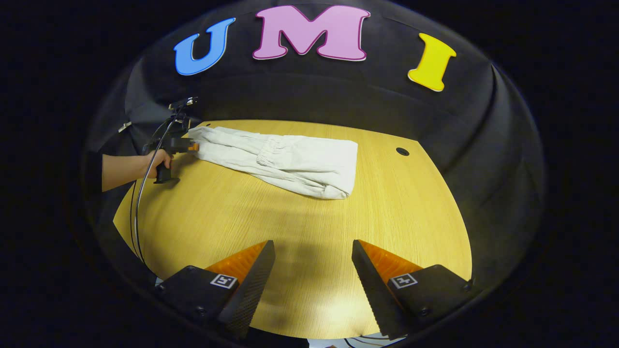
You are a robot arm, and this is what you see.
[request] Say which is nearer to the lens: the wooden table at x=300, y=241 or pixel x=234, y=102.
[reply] wooden table at x=300, y=241
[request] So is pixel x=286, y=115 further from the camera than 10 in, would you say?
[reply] yep
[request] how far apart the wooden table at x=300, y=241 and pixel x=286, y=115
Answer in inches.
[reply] 21.8
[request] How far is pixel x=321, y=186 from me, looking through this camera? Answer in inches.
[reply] 14.6
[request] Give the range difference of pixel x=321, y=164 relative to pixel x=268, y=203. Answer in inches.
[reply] 2.3
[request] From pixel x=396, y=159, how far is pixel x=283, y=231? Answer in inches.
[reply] 17.7
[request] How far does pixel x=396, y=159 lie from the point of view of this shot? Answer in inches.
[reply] 19.1
